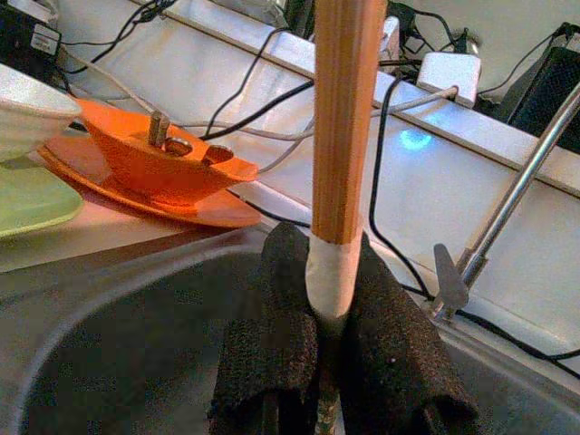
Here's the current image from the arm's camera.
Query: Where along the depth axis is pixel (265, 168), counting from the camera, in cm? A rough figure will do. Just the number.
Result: 51
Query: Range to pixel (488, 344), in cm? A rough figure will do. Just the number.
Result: 42
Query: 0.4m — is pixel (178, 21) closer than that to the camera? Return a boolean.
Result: False
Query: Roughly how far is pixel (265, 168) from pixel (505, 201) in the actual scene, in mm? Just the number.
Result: 299
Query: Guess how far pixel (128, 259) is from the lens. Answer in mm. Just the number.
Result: 239
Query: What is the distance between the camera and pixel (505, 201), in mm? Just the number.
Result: 395
